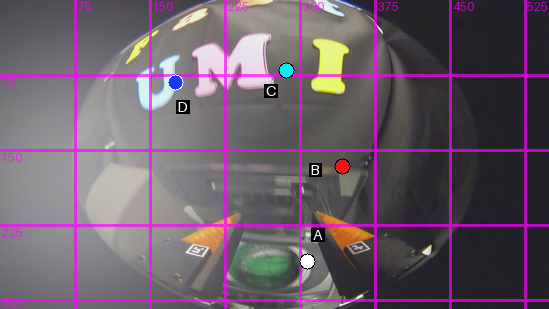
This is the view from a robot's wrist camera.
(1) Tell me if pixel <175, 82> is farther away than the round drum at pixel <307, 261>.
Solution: yep
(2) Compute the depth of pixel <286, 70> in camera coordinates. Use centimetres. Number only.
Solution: 45.6
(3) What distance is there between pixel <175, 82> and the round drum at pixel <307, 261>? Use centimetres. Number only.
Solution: 95.5
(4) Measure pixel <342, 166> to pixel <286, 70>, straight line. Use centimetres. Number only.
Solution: 61.6
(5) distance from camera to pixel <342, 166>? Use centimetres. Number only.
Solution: 72.0
